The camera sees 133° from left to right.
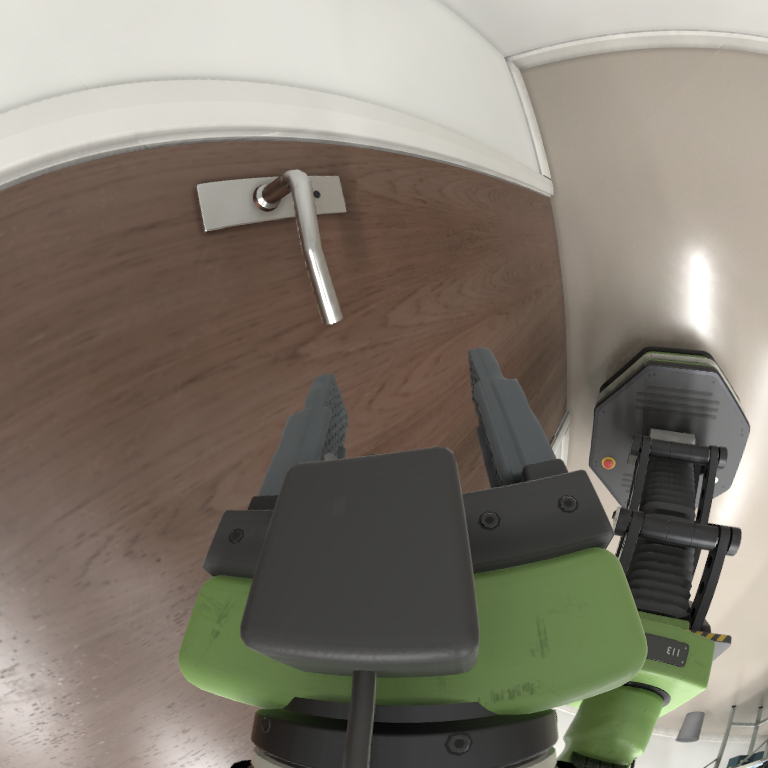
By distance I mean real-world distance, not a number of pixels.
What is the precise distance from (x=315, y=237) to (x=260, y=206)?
72mm

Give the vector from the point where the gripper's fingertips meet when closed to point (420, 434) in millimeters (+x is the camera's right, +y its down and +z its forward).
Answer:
(39, 66, 277)

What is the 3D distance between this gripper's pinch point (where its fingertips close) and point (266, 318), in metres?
0.159

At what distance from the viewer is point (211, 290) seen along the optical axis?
0.222m

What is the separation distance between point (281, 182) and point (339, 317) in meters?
0.114

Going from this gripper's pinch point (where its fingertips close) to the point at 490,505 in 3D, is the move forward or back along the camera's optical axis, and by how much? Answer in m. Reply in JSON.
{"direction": "back", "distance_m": 0.092}

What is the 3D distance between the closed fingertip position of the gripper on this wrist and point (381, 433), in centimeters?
22.8

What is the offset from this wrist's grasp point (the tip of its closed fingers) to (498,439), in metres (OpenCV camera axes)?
(0.025, 0.016, -0.062)

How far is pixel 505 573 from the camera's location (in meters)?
0.052

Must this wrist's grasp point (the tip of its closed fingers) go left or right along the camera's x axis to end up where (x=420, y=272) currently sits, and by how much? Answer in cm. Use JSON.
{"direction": "right", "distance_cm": 3.6}

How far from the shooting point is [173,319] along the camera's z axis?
0.203 m

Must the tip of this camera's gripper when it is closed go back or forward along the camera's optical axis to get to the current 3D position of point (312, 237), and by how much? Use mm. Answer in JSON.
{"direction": "forward", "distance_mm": 53}

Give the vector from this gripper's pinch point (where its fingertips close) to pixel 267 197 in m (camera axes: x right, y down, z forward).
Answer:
(-0.103, -0.150, 0.066)

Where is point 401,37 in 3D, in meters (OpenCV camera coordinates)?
(0.028, -0.559, 0.322)

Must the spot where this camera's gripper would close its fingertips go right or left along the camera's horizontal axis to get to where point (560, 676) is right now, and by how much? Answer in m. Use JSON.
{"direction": "right", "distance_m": 0.018}

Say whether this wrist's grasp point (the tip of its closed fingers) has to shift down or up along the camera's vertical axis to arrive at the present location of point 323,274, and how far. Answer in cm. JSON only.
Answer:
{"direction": "up", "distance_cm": 7.9}

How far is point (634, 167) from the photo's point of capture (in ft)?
2.109

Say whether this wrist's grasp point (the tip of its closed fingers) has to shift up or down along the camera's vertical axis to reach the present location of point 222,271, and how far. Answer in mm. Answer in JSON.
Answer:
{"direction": "up", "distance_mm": 88}

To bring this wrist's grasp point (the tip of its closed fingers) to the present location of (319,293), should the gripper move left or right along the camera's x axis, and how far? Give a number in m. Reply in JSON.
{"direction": "left", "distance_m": 0.056}
